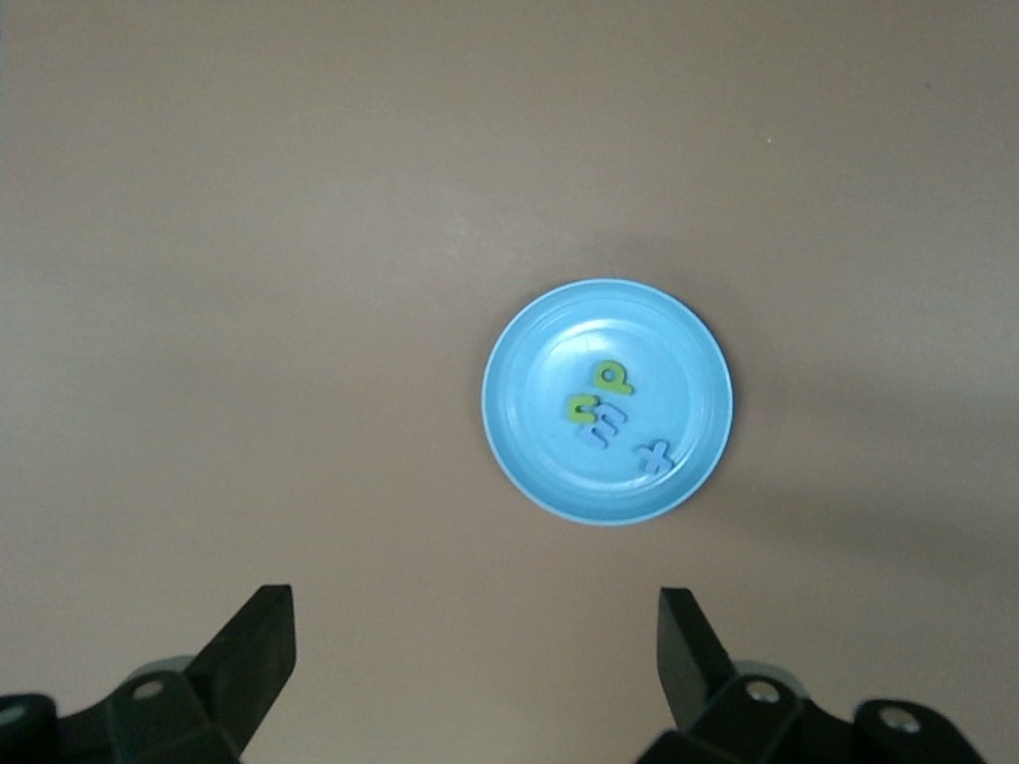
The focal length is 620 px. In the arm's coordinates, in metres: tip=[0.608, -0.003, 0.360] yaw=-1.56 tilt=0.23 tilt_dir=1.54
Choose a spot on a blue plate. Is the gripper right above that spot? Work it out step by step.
Blue plate: pixel (540, 462)
Spot straight below the gripper: (600, 428)
Offset right in the picture ≈ -0.051 m
Offset up in the picture ≈ -0.029 m
Picture right, in the arm's axes = (cos(yaw), sin(yaw)) = (cos(-1.56), sin(-1.56)) = (0.011, -1.000)
Picture up, in the arm's axes = (-sin(yaw), cos(yaw)) = (1.000, 0.011)
Move = offset right × picture right + offset up × picture up = -0.051 × (0.011, -1.000) + (-0.029) × (1.000, 0.011) = (-0.030, 0.051) m
Goal = tip + move = (0.608, -0.003) + (-0.030, 0.051) = (0.578, 0.048) m
Length of the move = √((-0.030)² + 0.051²) = 0.059 m
Lined up (within 0.02 m)? 0.059 ≥ 0.02, so no
